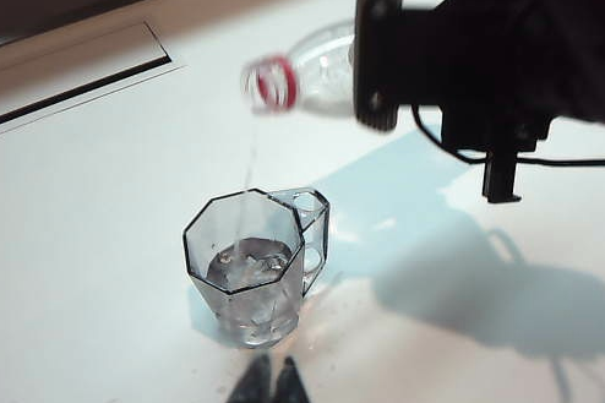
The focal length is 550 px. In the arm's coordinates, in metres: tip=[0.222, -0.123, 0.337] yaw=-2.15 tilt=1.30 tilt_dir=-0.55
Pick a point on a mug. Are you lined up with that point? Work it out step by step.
Mug: at (255, 270)
Where the gripper would land, going straight down: below the picture
Error right in the picture ≈ -0.069 m
Error up in the picture ≈ 0.207 m
Picture right, in the arm's axes = (cos(yaw), sin(yaw)) = (cos(-2.15), sin(-2.15)) = (-0.547, -0.837)
Picture up, in the arm's axes = (-sin(yaw), cos(yaw)) = (0.837, -0.547)
Move = error right · picture right + error up · picture up = -0.069 · (-0.547, -0.837) + 0.207 · (0.837, -0.547) = (0.211, -0.055) m
Target = tip + move = (0.222, -0.123) + (0.211, -0.055) = (0.433, -0.178) m
Length of the move = √(0.211² + (-0.055)²) = 0.218 m
Lined up (within 0.02 m)? 0.218 ≥ 0.02, so no
